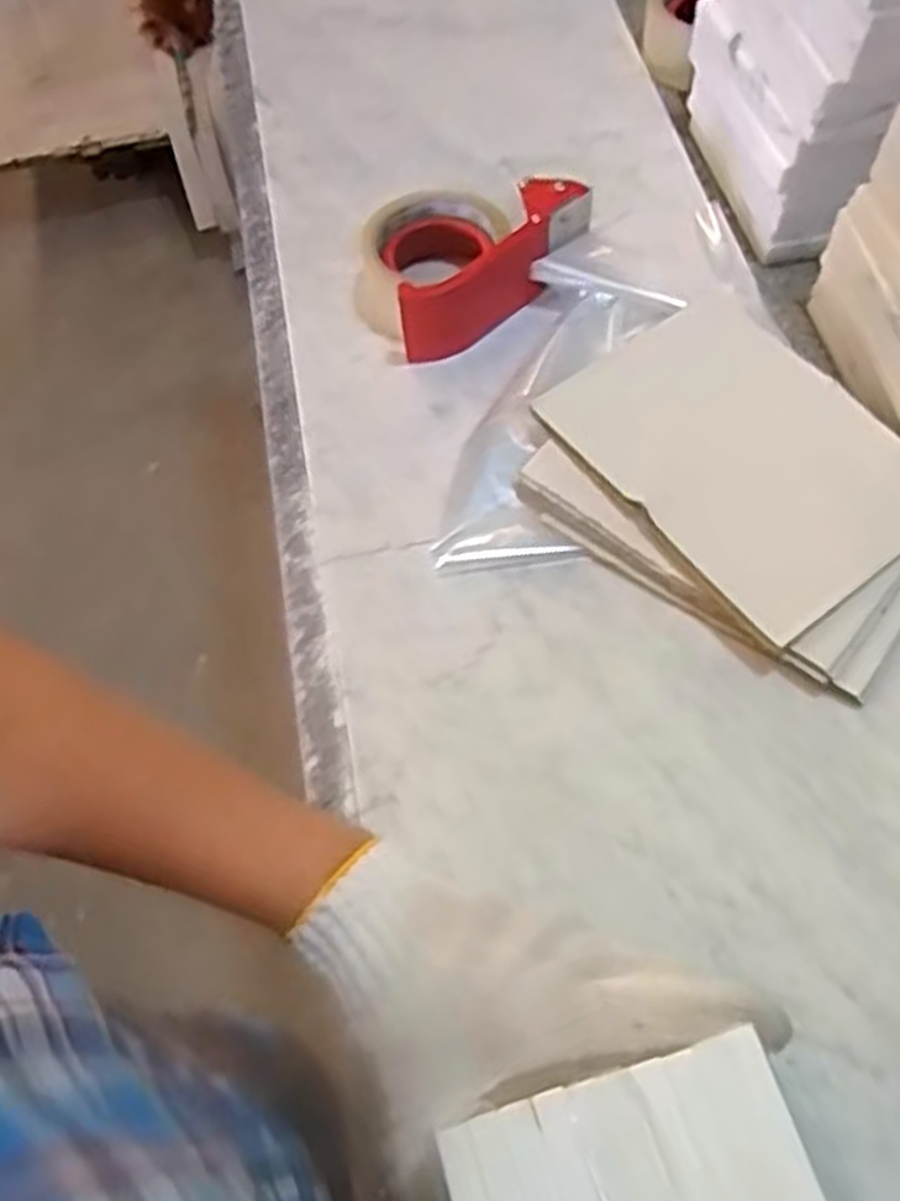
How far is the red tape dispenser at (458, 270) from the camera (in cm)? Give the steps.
Edge pixels: (363, 233), (585, 232)
Actual size ~ 14.4 cm
Apparent size = sqrt((585 - 363)**2 + (233 - 232)**2) = 222 px
Focal length ~ 990 px
Distance = focal length * actual size / apparent size = 990 * 14.4 / 222 = 64.2 cm
